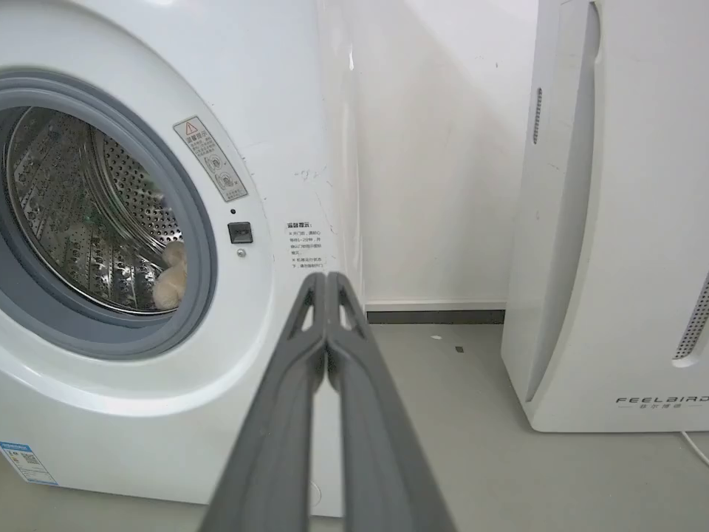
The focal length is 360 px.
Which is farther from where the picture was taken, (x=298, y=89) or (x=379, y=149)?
(x=379, y=149)

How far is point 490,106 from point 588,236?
380 millimetres

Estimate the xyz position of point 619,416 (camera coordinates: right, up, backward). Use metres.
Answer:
(0.445, -0.253, -0.638)

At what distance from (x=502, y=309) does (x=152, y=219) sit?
832 millimetres

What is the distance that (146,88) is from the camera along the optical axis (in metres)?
0.295

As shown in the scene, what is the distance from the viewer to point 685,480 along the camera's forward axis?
0.592m

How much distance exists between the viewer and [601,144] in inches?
17.51

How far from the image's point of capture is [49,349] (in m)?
0.447

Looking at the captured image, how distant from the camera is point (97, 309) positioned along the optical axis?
0.504 meters

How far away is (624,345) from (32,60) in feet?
2.601

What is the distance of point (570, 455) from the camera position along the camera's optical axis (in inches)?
25.38

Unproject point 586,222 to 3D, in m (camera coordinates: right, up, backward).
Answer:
(0.302, 0.057, -0.497)

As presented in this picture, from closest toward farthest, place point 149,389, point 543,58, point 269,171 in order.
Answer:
point 269,171 → point 149,389 → point 543,58

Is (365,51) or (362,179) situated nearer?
(365,51)

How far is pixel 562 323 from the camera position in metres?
0.596

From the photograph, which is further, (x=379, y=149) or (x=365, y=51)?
(x=379, y=149)

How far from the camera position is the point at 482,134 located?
0.774 meters

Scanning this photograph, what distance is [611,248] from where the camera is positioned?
0.491 metres

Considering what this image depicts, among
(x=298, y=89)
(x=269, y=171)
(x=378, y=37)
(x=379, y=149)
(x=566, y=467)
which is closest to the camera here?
(x=298, y=89)

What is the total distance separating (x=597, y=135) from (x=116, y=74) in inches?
20.38

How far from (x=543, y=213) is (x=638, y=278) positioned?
0.147m

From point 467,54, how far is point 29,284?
83.0 cm

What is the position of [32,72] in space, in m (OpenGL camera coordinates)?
(-0.292, 0.177, -0.293)
